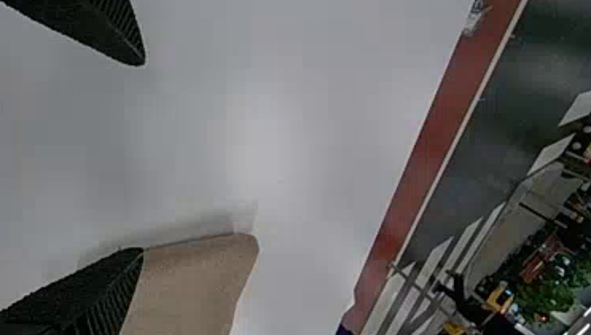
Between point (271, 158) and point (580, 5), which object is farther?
point (580, 5)

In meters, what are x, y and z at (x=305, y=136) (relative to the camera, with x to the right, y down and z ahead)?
(0.011, -0.036, 0.394)

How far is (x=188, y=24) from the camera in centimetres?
24.4

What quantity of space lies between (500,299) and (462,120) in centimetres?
692.8

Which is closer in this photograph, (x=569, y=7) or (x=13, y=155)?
(x=13, y=155)

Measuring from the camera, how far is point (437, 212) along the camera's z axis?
12.129 feet

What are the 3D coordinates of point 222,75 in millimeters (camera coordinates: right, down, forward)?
(-61, -77, 284)

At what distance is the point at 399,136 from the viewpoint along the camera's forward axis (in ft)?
1.760

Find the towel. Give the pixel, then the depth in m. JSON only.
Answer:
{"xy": [191, 289], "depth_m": 0.392}

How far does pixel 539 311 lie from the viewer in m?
8.491

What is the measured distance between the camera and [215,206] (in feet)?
1.188

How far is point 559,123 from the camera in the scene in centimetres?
526.2

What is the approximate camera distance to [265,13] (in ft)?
0.915

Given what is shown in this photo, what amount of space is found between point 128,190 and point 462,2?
1.530 feet

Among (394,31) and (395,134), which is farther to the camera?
(395,134)

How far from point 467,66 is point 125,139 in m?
2.740

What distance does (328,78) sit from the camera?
14.54 inches

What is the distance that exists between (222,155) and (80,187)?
122mm
